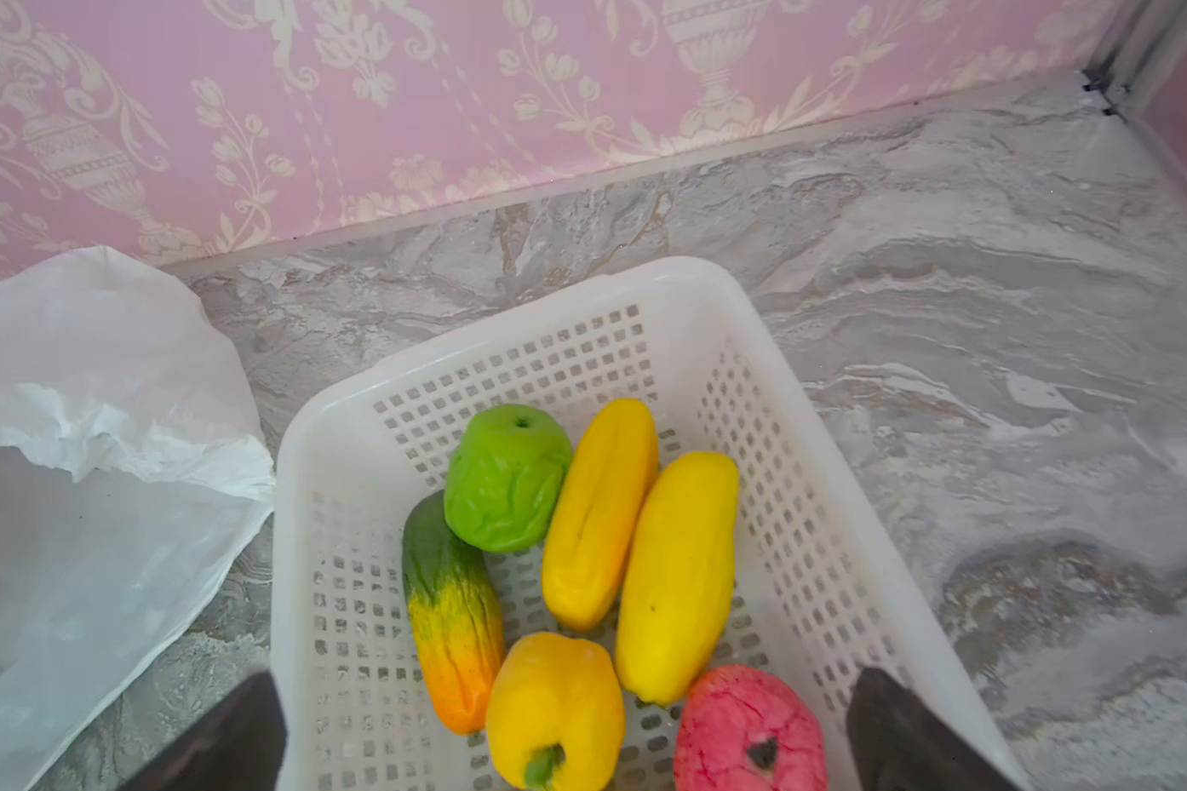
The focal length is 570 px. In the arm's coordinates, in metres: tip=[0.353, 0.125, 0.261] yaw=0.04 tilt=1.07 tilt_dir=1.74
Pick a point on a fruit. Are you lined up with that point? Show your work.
Fruit: pixel (677, 576)
Going straight down, the gripper lands at: (664, 756)
Gap right in the picture ≈ 0.019 m
Gap up in the picture ≈ 0.069 m
Picture right, in the arm's axes = (cos(yaw), sin(yaw)) = (cos(0.04), sin(0.04)) = (0.999, 0.040)
Picture up, in the arm's axes = (-sin(yaw), cos(yaw)) = (-0.040, 0.999)
Move = gap right * picture right + gap up * picture up = 0.019 * (0.999, 0.040) + 0.069 * (-0.040, 0.999) = (0.016, 0.070) m
Goal = tip + move = (0.353, 0.125) + (0.016, 0.070) = (0.369, 0.195) m
Length of the move = sqrt(0.016^2 + 0.070^2) = 0.072 m
Lined up (within 0.02 m)? 0.072 >= 0.02, so no
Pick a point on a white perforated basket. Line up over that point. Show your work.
White perforated basket: pixel (536, 311)
Going straight down, the gripper lands at: (664, 756)
Gap right in the picture ≈ -0.043 m
Gap up in the picture ≈ 0.201 m
Picture right, in the arm's axes = (cos(yaw), sin(yaw)) = (cos(0.04), sin(0.04)) = (0.999, 0.040)
Picture up, in the arm's axes = (-sin(yaw), cos(yaw)) = (-0.040, 0.999)
Move = gap right * picture right + gap up * picture up = -0.043 * (0.999, 0.040) + 0.201 * (-0.040, 0.999) = (-0.051, 0.199) m
Goal = tip + move = (0.353, 0.125) + (-0.051, 0.199) = (0.302, 0.324) m
Length of the move = sqrt((-0.051)^2 + 0.199^2) = 0.205 m
Lined up to begin with (within 0.02 m)? 0.205 >= 0.02, so no
